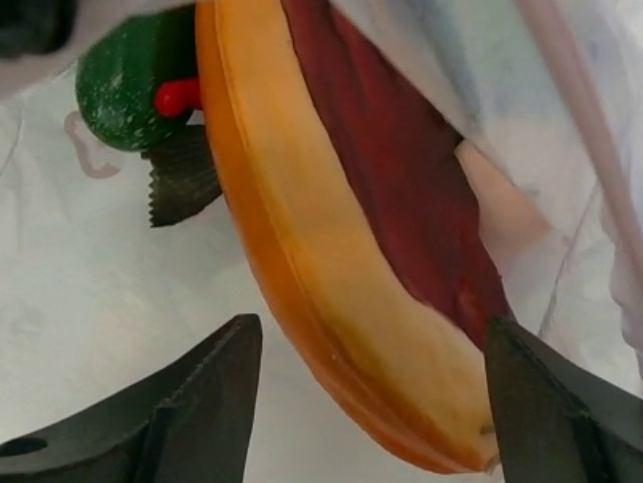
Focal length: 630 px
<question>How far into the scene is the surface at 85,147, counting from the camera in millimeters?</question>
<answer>281</answer>
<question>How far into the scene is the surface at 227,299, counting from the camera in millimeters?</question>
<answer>255</answer>
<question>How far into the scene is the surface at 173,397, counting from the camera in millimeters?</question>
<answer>96</answer>
